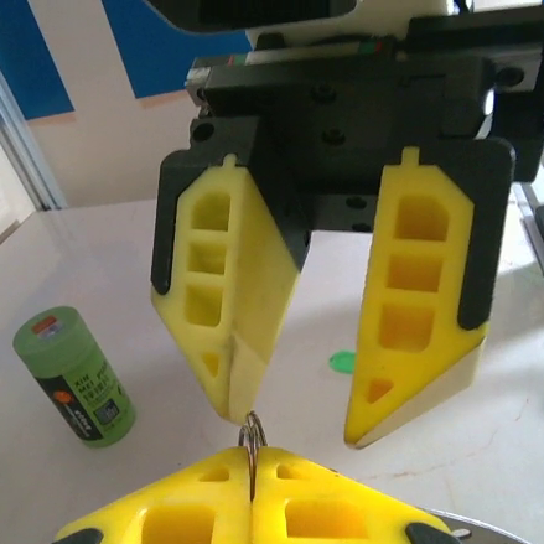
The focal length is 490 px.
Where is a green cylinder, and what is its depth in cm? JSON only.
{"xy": [56, 347], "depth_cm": 32.7}
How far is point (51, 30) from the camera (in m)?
0.704
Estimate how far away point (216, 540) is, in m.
0.063
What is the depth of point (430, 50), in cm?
11.9
